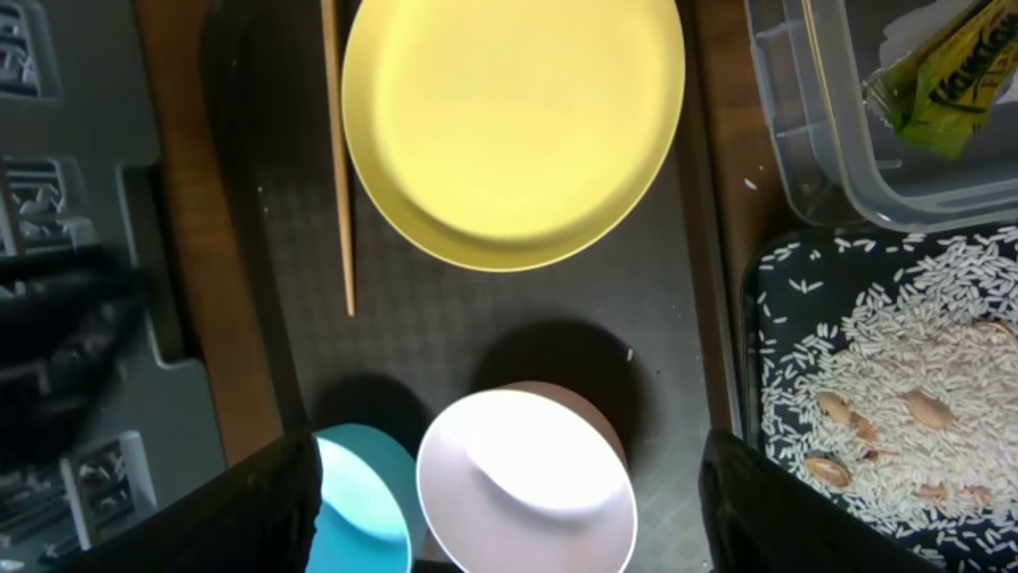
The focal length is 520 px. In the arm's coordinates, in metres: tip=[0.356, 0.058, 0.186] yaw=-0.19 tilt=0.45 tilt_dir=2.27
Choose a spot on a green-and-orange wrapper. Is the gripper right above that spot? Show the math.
Green-and-orange wrapper: at (939, 72)
Spot straight below the gripper: (632, 299)
Error right in the picture ≈ 0.106 m
Error up in the picture ≈ 0.095 m
Picture right, in the arm's axes = (cos(yaw), sin(yaw)) = (cos(-0.19), sin(-0.19)) = (0.982, -0.189)
Picture up, in the arm's axes = (-sin(yaw), cos(yaw)) = (0.189, 0.982)
Move = error right * picture right + error up * picture up = 0.106 * (0.982, -0.189) + 0.095 * (0.189, 0.982) = (0.122, 0.073) m
Goal = tip + move = (0.356, 0.058) + (0.122, 0.073) = (0.478, 0.131) m
Distance to move = sqrt(0.122^2 + 0.073^2) = 0.142 m
Lined up (within 0.02 m)? 0.142 >= 0.02, so no
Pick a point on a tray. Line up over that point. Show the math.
Tray: at (509, 327)
Spot straight below the gripper: (632, 299)
Error right in the picture ≈ -0.068 m
Error up in the picture ≈ -0.021 m
Picture right, in the arm's axes = (cos(yaw), sin(yaw)) = (cos(-0.19), sin(-0.19)) = (0.982, -0.189)
Picture up, in the arm's axes = (-sin(yaw), cos(yaw)) = (0.189, 0.982)
Move = error right * picture right + error up * picture up = -0.068 * (0.982, -0.189) + (-0.021) * (0.189, 0.982) = (-0.071, -0.008) m
Goal = tip + move = (0.356, 0.058) + (-0.071, -0.008) = (0.285, 0.050) m
Distance to move = sqrt((-0.071)^2 + (-0.008)^2) = 0.071 m
Already lined up (within 0.02 m)? 0.071 >= 0.02, so no
